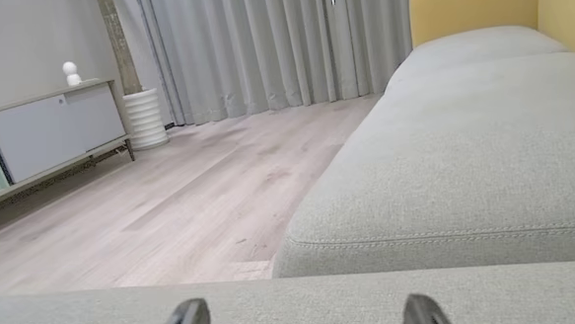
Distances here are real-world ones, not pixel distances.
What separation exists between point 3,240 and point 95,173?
3.213ft

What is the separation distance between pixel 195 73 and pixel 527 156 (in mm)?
3608

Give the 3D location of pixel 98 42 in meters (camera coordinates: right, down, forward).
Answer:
(-1.245, -0.759, 3.470)

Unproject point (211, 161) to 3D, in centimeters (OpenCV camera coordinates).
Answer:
(-40.0, 0.4, 264.0)

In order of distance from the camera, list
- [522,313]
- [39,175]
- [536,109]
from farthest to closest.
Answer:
[39,175]
[536,109]
[522,313]

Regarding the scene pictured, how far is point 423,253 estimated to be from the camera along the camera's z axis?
48.8 cm

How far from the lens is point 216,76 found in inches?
154.92

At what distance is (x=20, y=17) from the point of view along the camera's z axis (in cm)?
291.8

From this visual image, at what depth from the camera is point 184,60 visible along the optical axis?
397.3 cm

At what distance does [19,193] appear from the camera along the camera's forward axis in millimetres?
2795

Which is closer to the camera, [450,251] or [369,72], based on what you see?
[450,251]

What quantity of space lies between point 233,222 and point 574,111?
1.141 m

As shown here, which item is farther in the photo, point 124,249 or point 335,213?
point 124,249

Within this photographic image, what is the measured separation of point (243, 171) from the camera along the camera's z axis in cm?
228.7

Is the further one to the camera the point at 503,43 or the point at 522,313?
the point at 503,43

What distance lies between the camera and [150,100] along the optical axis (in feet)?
11.014

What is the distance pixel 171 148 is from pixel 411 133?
2653mm

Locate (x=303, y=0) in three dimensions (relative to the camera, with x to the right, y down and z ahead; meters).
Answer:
(0.109, -1.063, 3.612)

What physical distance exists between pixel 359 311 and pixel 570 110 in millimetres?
558

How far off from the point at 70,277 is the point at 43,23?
2.085m

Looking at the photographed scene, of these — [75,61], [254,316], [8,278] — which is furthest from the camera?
[75,61]

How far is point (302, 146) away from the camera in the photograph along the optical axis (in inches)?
98.75

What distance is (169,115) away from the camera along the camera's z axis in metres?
4.132
